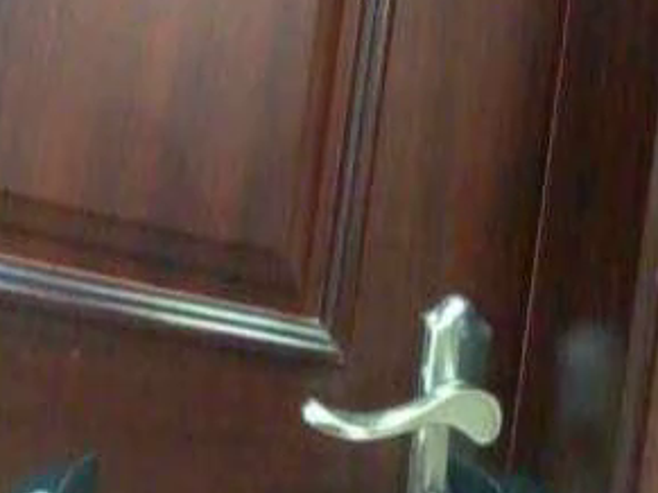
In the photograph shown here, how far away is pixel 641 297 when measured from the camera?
39.5 centimetres

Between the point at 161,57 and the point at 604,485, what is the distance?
11.60 inches

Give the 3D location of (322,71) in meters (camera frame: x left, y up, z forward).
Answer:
(0.005, 0.078, 0.440)

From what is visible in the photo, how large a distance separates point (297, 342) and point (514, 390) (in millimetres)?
136

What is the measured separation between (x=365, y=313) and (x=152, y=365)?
0.129m

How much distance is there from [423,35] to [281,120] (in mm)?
97

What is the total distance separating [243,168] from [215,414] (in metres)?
0.108

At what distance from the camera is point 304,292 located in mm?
439

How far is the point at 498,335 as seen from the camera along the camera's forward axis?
1.525ft

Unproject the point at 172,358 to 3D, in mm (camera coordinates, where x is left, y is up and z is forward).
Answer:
(89, -48, 413)

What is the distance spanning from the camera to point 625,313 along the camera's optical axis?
402mm

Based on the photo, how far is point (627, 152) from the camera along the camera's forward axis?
0.413m

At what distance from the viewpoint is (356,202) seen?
447mm

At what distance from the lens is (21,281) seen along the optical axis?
388 mm

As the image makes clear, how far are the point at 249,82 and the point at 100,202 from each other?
0.332ft

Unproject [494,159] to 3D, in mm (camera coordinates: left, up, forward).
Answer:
(-100, 40, 468)

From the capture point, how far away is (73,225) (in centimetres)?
40.2

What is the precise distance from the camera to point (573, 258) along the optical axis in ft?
1.442
